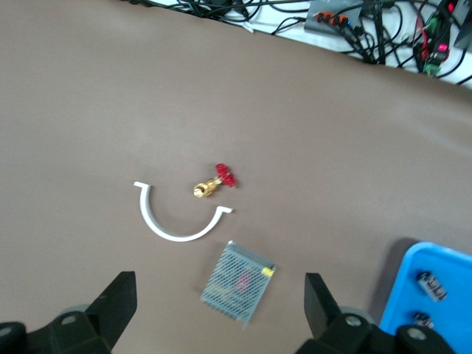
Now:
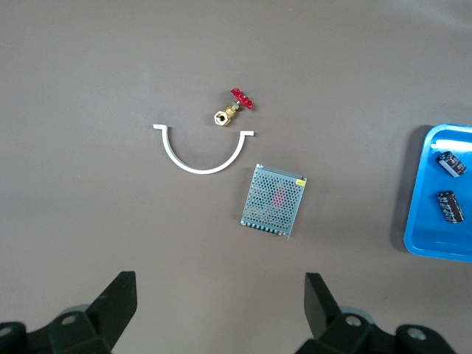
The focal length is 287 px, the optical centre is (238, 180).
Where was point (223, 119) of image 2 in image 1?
[203, 190]
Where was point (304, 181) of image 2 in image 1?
[272, 271]
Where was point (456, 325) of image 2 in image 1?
out of view
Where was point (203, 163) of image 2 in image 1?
[177, 228]
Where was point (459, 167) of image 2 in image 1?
[439, 291]
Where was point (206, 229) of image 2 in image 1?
[165, 296]
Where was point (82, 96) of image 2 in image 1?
[77, 139]
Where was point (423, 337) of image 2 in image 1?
on the gripper
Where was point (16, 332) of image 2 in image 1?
on the gripper
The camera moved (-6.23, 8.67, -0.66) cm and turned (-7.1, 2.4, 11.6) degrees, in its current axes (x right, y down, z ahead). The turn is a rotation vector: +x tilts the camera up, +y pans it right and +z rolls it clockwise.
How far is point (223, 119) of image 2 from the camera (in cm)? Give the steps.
In image 1: (203, 190)
Lens distortion: small
Without the rotation = (203, 190) rotated by (7.1, -2.4, -11.6) degrees = (190, 163)
Shift in y = 163 − 119 = 44 px
Pixels from centre = 163 − 180 = -17 px
Depth = (focal length × move down − pixels from centre × move ahead) ÷ shift = (287 × 8.67 − (-17) × (-0.66)) ÷ 44 = (2488.29 − 11.22) ÷ 44 = 2477.07 ÷ 44 = 56.3 cm
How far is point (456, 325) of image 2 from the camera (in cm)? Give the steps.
In image 1: out of view, so can't triangulate
Depth ≈ 61.8 cm
